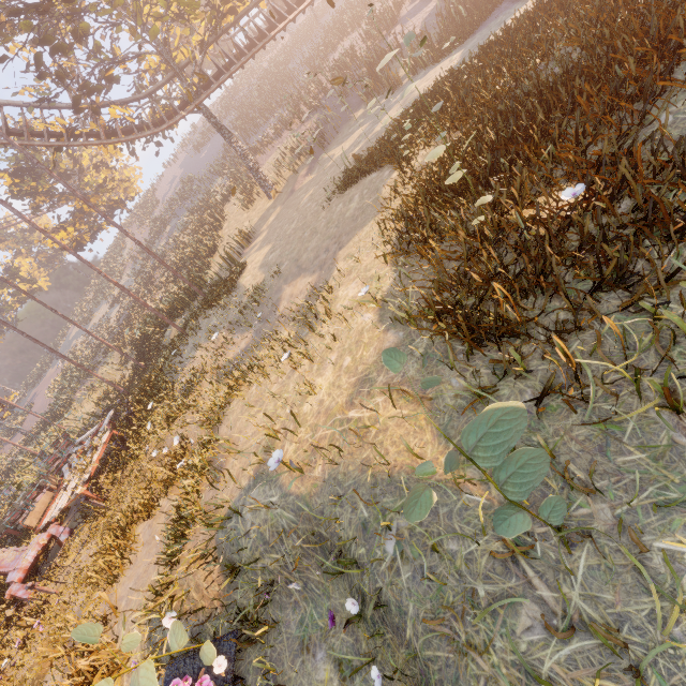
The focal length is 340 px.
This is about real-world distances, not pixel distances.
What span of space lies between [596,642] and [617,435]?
3.62ft

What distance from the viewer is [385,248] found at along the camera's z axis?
6.61 m

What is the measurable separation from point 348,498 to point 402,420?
895 mm

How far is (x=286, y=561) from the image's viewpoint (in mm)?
4016

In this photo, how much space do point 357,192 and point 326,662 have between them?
10.7 meters

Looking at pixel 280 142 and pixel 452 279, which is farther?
pixel 280 142

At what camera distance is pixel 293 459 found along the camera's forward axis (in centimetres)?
427

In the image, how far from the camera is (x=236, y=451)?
5688 millimetres

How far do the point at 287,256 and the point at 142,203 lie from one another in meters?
64.5

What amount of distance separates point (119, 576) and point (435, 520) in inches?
293

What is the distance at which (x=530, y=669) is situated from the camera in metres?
1.68

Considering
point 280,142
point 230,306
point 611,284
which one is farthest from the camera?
point 280,142

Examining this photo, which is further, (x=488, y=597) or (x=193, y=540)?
(x=193, y=540)

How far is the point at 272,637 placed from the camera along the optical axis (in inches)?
162

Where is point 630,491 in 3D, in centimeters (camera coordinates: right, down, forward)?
(161, 83, 192)

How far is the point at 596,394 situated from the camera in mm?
2352

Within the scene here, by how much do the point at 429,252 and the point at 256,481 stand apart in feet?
12.9

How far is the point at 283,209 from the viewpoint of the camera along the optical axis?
769 inches

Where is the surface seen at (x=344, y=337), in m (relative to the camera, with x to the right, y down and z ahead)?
(0.03, -0.09, 5.40)

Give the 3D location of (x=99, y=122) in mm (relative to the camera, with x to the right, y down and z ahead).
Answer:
(-13963, -12613, 19641)

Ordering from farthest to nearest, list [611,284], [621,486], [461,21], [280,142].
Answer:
1. [280,142]
2. [461,21]
3. [611,284]
4. [621,486]

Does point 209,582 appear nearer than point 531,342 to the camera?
No

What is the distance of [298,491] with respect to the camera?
12.5 feet
